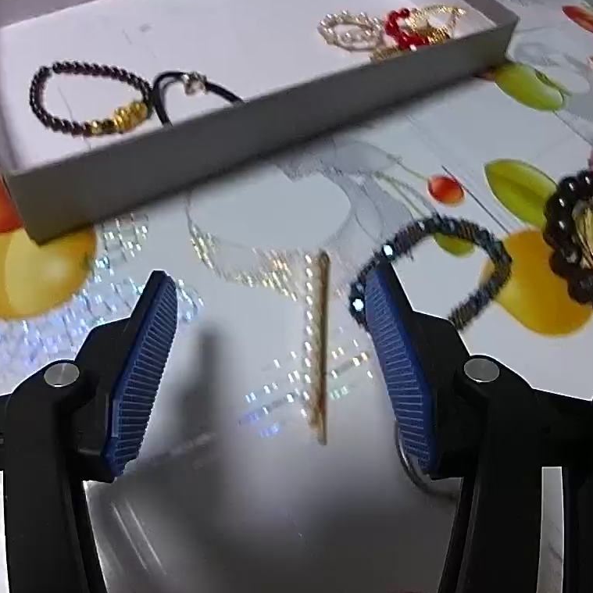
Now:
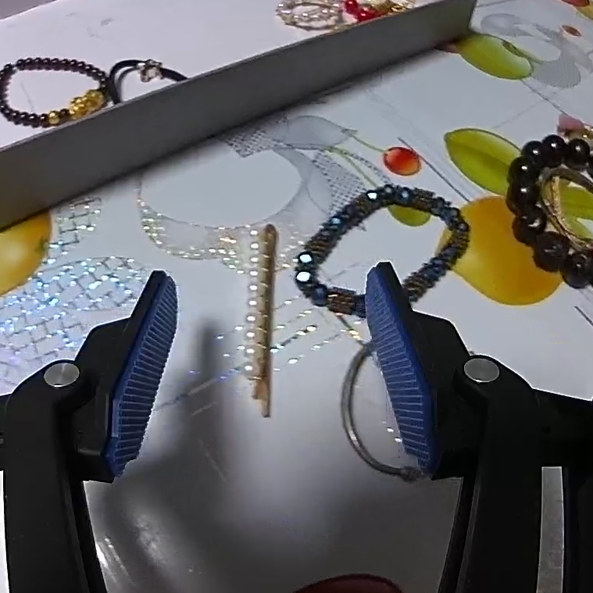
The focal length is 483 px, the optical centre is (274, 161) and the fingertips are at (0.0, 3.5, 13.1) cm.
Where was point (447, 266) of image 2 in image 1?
[491, 297]
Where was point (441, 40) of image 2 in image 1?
[478, 67]
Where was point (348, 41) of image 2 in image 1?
[394, 66]
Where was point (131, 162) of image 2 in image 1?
[179, 179]
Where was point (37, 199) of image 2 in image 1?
[81, 214]
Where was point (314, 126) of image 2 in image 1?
[361, 151]
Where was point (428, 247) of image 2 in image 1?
[472, 277]
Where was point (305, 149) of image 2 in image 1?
[353, 174]
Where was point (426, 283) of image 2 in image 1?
[472, 314]
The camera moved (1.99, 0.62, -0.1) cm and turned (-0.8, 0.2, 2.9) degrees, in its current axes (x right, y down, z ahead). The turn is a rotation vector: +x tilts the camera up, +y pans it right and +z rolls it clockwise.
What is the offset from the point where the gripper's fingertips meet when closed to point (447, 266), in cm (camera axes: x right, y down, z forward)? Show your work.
In image 1: (491, 297)
Lens distortion: too large to triangulate
Depth by eye: about 16.5 cm
Right of the camera: about 6.3 cm
Down from the camera: about 3.8 cm
Offset = (right, down, depth) - fingertips = (6.3, 3.8, 16.5) - (0.0, 3.5, 13.1) = (6.3, 0.3, 3.4) cm
Between the fingers? no
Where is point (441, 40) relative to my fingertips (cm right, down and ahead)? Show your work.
In image 1: (478, 67)
Lens distortion: too large to triangulate
Depth by eye: about 27.1 cm
Right of the camera: about 10.0 cm
Down from the camera: about -7.3 cm
Offset = (right, down, depth) - fingertips = (10.0, -7.3, 27.1) - (0.0, 3.5, 13.1) = (10.0, -10.8, 14.0) cm
Between the fingers? no
